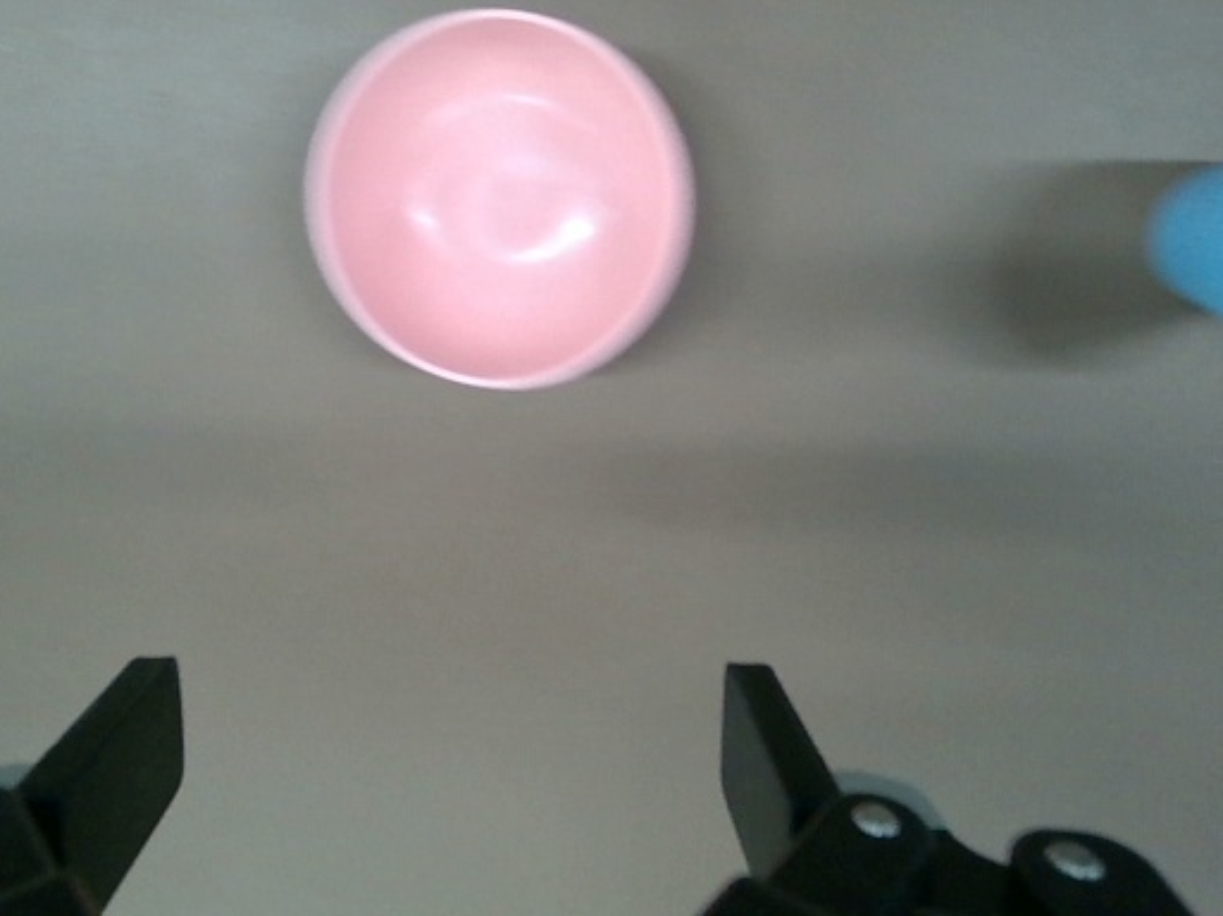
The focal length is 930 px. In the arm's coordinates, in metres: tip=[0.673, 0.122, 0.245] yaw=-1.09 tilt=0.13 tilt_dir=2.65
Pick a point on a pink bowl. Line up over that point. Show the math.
Pink bowl: at (499, 175)
Going straight down, the gripper lands at: (552, 379)
Error right in the image ~ -0.021 m
Error up in the image ~ 0.088 m
Image right, in the arm's axes = (cos(yaw), sin(yaw)) = (cos(-1.09), sin(-1.09)) = (0.462, -0.887)
Image up, in the arm's axes = (-sin(yaw), cos(yaw)) = (0.887, 0.462)
Move = error right * image right + error up * image up = -0.021 * (0.462, -0.887) + 0.088 * (0.887, 0.462) = (0.068, 0.059) m
Goal = tip + move = (0.673, 0.122) + (0.068, 0.059) = (0.741, 0.181) m
Distance to move = sqrt(0.068**2 + 0.059**2) = 0.090 m
Lined up before moving (within 0.02 m)? 0.090 >= 0.02, so no
